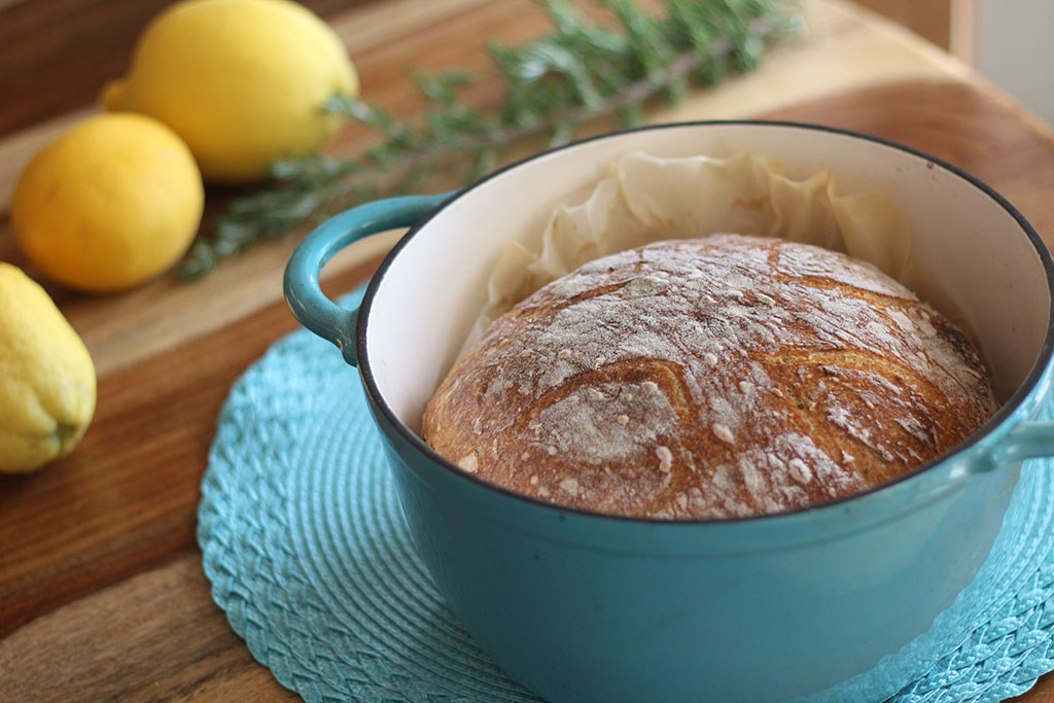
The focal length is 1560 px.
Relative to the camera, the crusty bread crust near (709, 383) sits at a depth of 18.3 in.
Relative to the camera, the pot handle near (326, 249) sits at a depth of 20.6 in.
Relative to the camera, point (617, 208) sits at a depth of 22.7 in.
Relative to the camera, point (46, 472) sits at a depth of 24.1 in.
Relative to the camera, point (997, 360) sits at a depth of 20.3 in.
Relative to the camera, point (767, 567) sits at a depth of 15.7 in.
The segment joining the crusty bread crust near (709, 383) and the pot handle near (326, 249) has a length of 5.6 in.
